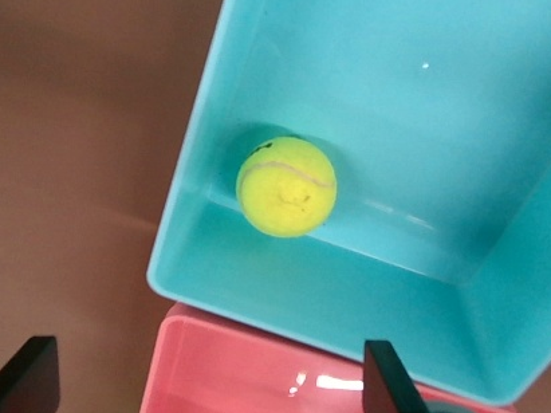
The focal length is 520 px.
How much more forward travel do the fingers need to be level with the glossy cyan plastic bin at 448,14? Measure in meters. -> 0.150
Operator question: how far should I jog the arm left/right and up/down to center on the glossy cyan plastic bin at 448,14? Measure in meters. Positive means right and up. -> [0.127, 0.129]
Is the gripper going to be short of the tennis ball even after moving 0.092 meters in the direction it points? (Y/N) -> Y
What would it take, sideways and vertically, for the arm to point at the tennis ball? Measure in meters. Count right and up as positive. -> [0.034, 0.032]
